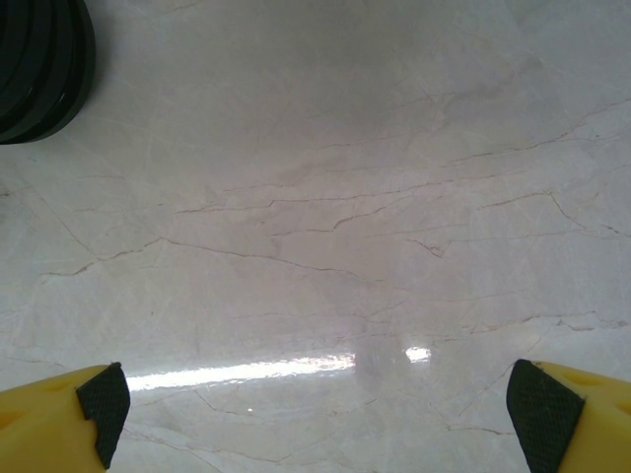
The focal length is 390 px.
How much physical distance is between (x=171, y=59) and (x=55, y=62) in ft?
0.172

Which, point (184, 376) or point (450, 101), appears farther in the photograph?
point (184, 376)

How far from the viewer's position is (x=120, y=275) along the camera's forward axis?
20.5 centimetres

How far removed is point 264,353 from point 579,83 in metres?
0.212

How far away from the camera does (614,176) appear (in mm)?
197

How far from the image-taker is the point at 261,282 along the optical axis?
205 millimetres

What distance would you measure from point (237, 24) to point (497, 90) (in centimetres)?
13.2

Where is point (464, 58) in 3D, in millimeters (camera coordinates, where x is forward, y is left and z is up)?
(189, -76, 88)

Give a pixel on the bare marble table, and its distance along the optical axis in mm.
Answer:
[315, 196], 199 mm

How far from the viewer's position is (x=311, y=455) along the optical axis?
0.720ft

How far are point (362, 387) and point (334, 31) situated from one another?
186 millimetres

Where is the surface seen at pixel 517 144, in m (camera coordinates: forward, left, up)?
(0.195, -0.105, 0.047)

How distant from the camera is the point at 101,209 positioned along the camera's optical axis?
0.656 ft

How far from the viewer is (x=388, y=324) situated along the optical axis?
208 millimetres

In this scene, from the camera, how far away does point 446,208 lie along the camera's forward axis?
0.200 meters

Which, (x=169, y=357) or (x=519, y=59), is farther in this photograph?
(x=169, y=357)

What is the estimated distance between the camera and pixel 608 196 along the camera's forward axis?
0.651ft
